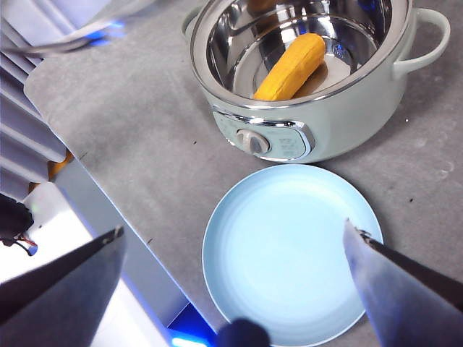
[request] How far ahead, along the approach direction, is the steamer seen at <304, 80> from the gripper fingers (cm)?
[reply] About 30.2 cm.
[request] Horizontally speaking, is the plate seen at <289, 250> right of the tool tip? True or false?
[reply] True.
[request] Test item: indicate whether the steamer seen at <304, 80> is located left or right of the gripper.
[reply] Right.
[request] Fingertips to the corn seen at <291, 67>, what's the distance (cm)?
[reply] About 29.7 cm.
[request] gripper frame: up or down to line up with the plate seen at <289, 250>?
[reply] Down.
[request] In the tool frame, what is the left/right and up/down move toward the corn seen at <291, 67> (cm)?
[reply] 6.4 cm right, 4.9 cm up.
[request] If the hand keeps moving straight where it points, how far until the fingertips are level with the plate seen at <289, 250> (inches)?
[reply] About 7.9 in.
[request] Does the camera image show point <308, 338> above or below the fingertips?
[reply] Below.
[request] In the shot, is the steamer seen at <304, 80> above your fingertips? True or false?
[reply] True.
